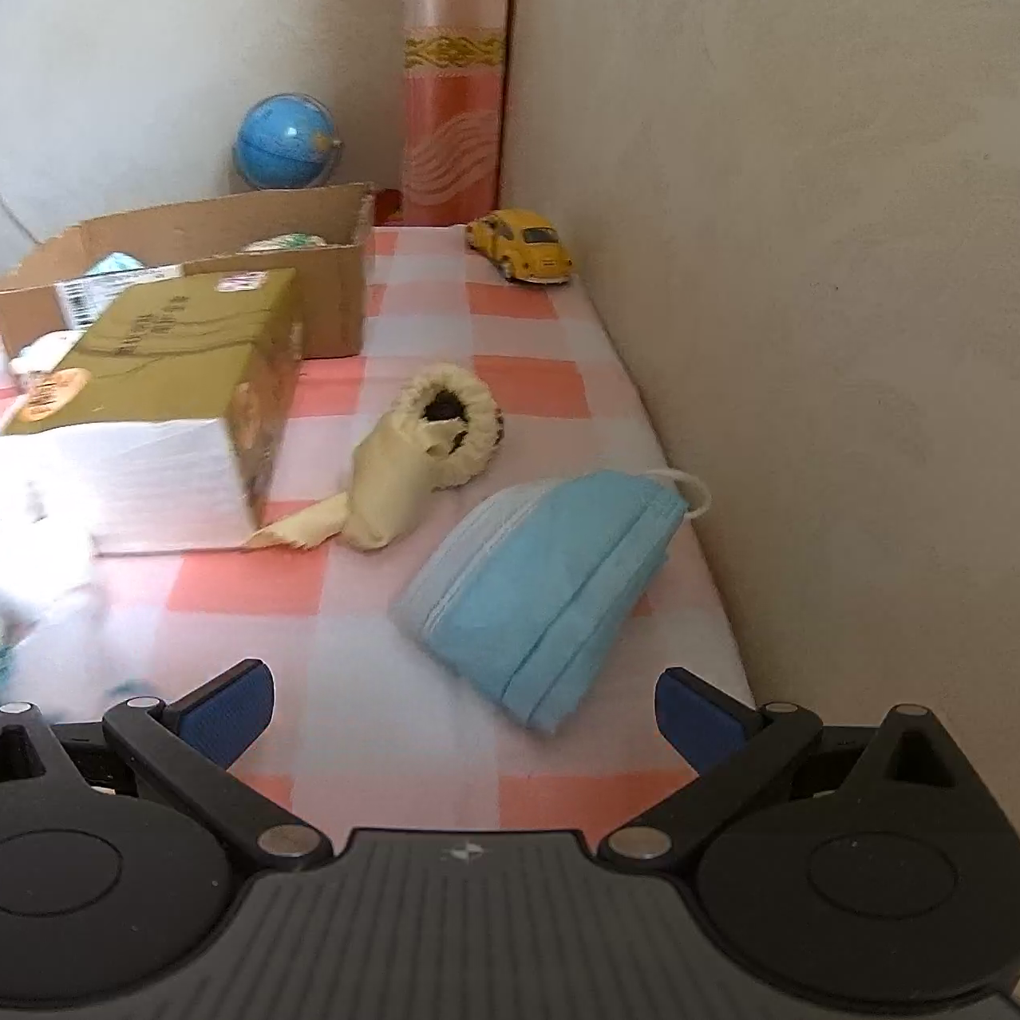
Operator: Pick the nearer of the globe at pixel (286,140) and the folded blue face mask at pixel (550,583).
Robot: the folded blue face mask
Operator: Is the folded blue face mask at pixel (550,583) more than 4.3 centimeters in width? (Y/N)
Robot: Y
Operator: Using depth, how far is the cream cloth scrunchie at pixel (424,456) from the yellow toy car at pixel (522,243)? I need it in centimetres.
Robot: 26.3 centimeters
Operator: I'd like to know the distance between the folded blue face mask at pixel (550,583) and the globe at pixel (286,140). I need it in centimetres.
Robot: 108.3 centimeters
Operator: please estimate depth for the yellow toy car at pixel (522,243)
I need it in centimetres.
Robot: 38.2 centimeters
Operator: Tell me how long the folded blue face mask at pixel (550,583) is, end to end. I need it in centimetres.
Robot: 8.1 centimeters
